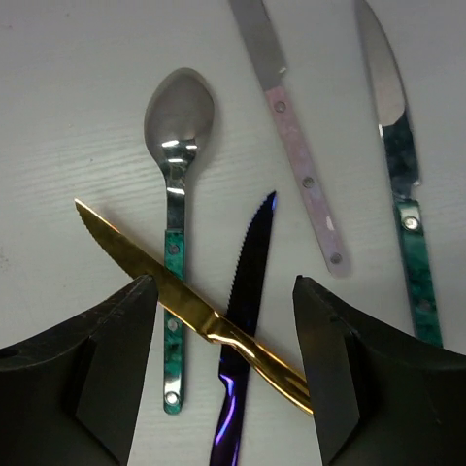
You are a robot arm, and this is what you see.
Q1. After a quarter turn counterclockwise, is the gold knife at (178, 298) above or below the teal-handled knife at (384, 78)?
A1. below

Q2. A cursor meant for the pinkish handle at (309, 183) was placed on the gold knife at (178, 298) by mistake. Which direction, as seen in this photo, corrects it: left or right?
A2. right

Q3. If the camera image were flipped horizontally, on which side of the dark blue knife at (247, 291) would the teal-handled knife at (384, 78) appear, left or right?
A3. left

Q4. Say the pinkish handle at (309, 183) is blown rightward. Does it drift toward the edge or the middle of the image?
A4. the edge

Q5. If the image is read out row by row starting from the top, is the pinkish handle at (309, 183) reached after the gold knife at (178, 298)?
A5. no

